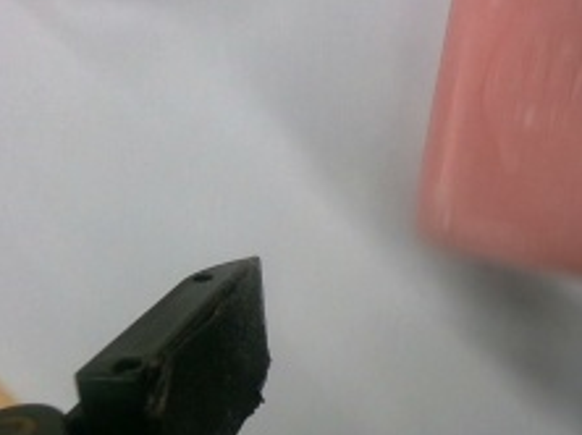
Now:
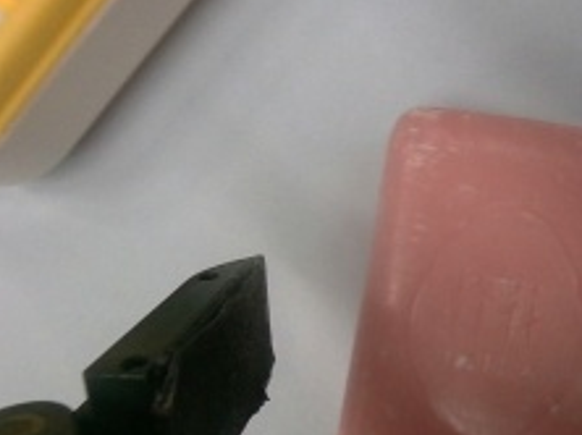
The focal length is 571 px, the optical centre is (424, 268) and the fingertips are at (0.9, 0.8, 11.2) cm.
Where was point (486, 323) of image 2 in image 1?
[552, 83]
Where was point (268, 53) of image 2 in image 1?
out of view
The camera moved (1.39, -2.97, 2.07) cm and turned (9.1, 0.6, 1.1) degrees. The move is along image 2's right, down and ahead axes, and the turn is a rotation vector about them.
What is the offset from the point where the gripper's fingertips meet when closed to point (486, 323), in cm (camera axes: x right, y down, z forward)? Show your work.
Same point in image 1: (552, 83)
Lens distortion: small
Corrected for the turn = (552, 83) rotated by (-9.1, -0.6, -1.1) degrees = (538, 177)
Shift in y = 177 − 323 = -146 px
Pixels from centre = 177 − 268 = -91 px
Depth = (focal length × move down − pixels from centre × move ahead) / shift = (571 × (-2.97) − (-91) × 2.07) / (-146) = (-1695.87 − (-188.37)) / (-146) = -1507.5 / (-146) = 10.3 cm
Right of the camera = (x − centre x) × depth / focal length = (486 − 424) × 10.3 / 571 = 1.1 cm
Down from the camera = (y − centre y) × depth / focal length = (323 − 268) × 10.3 / 571 = 1.0 cm
From the fingertips = (right, down, depth) − fingertips = (1.1, 1.0, 10.3) − (0.9, 0.8, 11.2) = (0.2, 0.2, -0.9) cm
Between the fingers? yes
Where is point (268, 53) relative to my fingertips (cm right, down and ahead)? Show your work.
Same point in image 1: out of view, so can't triangulate
Depth ≈ 13.7 cm
Right of the camera = (x − centre x) × depth / focal length = (268 − 424) × 13.7 / 571 = -3.7 cm
Down from the camera = (y − centre y) × depth / focal length = (53 − 268) × 13.7 / 571 = -5.2 cm
From the fingertips = (right, down, depth) − fingertips = (-3.7, -5.2, 13.7) − (0.9, 0.8, 11.2) = (-4.6, -6.0, 2.5) cm
Between the fingers? no
